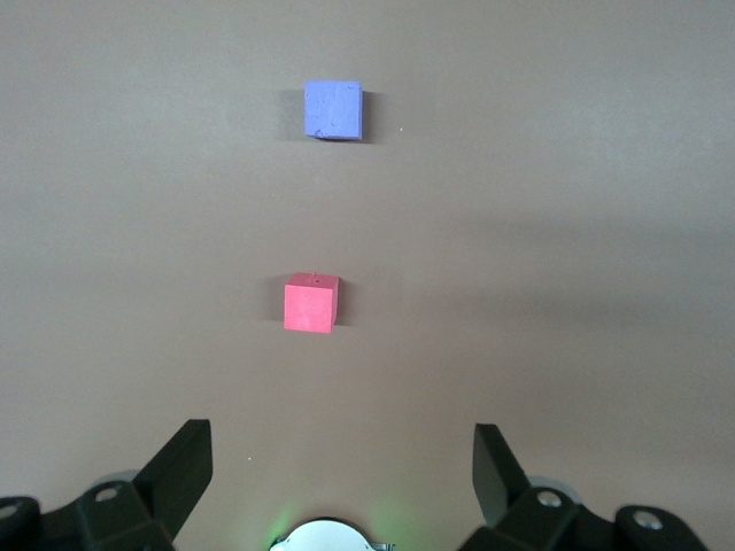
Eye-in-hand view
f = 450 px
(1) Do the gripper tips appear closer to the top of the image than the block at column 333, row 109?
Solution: No.
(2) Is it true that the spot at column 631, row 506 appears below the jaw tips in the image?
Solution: Yes.
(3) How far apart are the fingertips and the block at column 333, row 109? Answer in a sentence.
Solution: The block at column 333, row 109 sits 418 mm from the gripper's fingertips.
